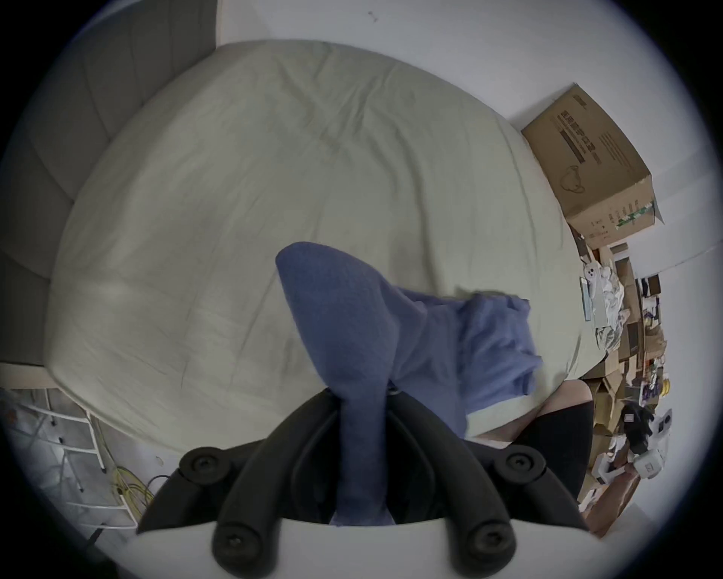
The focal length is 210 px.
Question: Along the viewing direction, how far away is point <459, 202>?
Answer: 13.6 inches

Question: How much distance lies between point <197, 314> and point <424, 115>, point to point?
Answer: 23.8 inches

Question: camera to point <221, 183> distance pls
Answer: 9.0 inches

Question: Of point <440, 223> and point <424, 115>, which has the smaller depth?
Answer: point <440, 223>

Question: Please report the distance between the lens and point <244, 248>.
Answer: 8.9 inches

